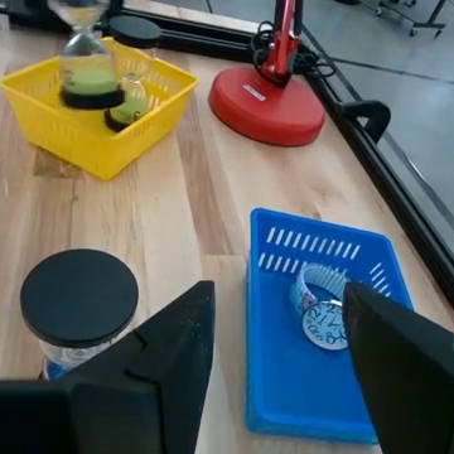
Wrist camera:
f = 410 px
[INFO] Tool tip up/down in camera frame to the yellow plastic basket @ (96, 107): Up
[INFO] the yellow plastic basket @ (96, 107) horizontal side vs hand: Left
